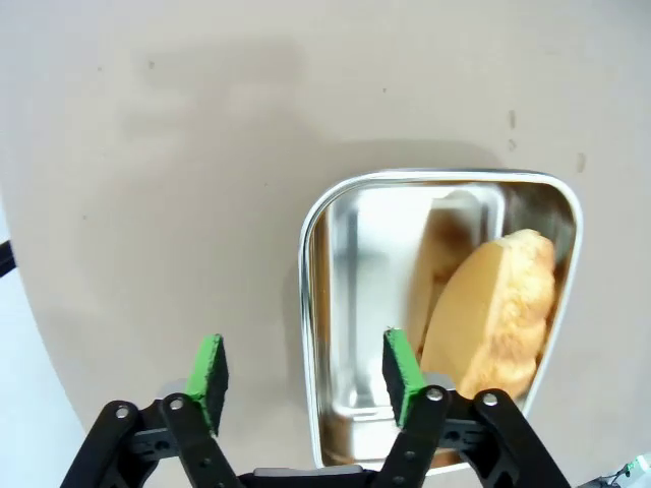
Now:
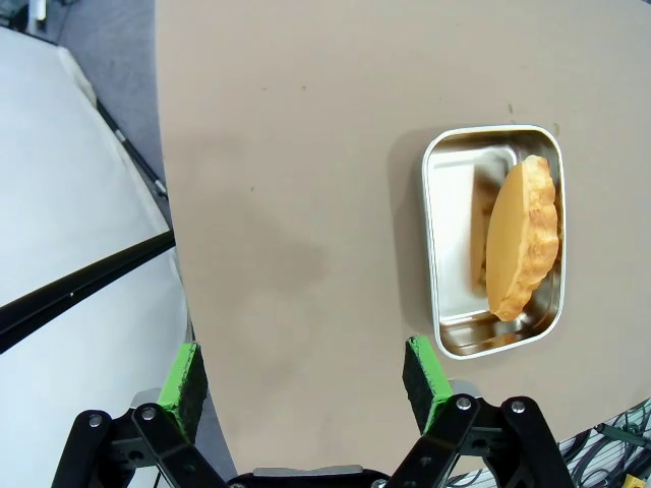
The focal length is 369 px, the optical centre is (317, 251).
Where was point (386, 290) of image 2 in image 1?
[271, 366]
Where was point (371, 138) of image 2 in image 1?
[256, 151]
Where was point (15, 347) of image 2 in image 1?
out of view
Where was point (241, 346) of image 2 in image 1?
[104, 392]
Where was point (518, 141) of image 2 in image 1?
[514, 186]
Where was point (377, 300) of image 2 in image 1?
[260, 375]
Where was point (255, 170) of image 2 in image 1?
[92, 189]
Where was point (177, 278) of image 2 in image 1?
hidden
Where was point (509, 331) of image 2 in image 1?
hidden
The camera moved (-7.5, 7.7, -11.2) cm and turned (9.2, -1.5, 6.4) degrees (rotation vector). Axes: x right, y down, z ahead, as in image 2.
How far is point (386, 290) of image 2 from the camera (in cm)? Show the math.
In image 1: (271, 366)
Lens distortion: small
Corrected for the turn = (271, 366) rotated by (-9.2, 1.5, -6.4) degrees = (295, 439)
Shift in y = 439 - 290 = 149 px
Pixels from centre = 439 - 251 = 188 px
Depth = (focal length × move down - pixels from centre × move ahead) / shift = (369 × 7.7 - 188 × (-11.2)) / 149 = (2841.3 - (-2105.6)) / 149 = 4946.9 / 149 = 33.2 cm
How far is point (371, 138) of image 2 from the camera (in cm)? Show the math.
In image 1: (256, 151)
Lens distortion: small
Corrected for the turn = (256, 151) rotated by (-9.2, 1.5, -6.4) degrees = (260, 219)
Shift in x = 260 - 371 = -111 px
Pixels from centre = 260 - 317 = -57 px
Depth = (focal length × move right - pixels from centre × move ahead) / shift = (369 × (-7.5) - (-57) × (-11.2)) / (-111) = (-2767.5 - 638.4) / (-111) = -3405.9 / (-111) = 30.7 cm
